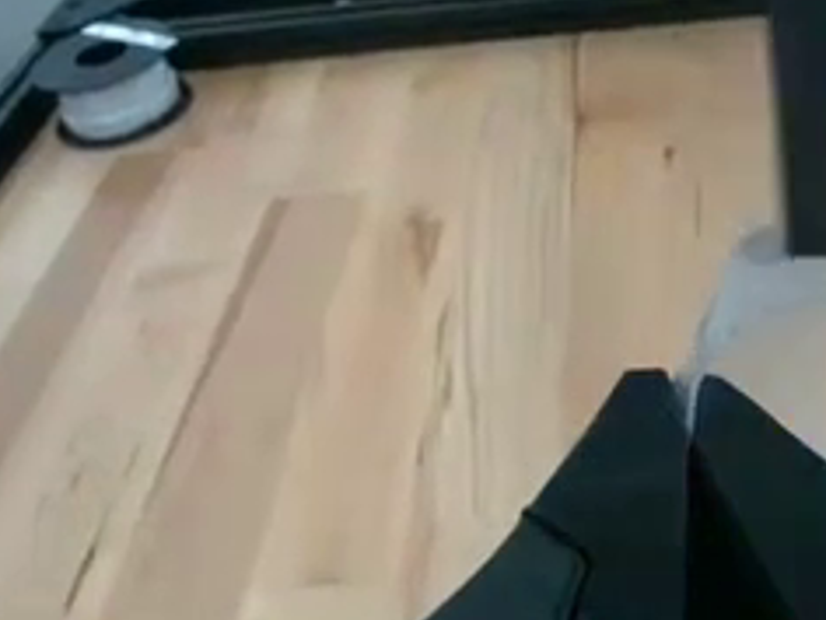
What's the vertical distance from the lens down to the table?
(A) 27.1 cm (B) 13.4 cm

A

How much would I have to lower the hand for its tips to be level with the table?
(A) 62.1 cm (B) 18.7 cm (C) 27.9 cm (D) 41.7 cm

B

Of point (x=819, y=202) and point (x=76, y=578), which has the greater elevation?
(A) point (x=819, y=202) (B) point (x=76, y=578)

A

